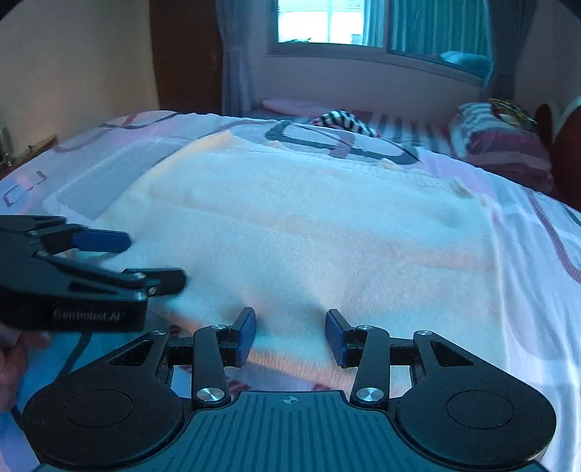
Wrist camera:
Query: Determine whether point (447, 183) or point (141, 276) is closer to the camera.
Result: point (141, 276)
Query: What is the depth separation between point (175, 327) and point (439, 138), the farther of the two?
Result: ~114.8 centimeters
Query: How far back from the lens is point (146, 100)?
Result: ~211.3 centimeters
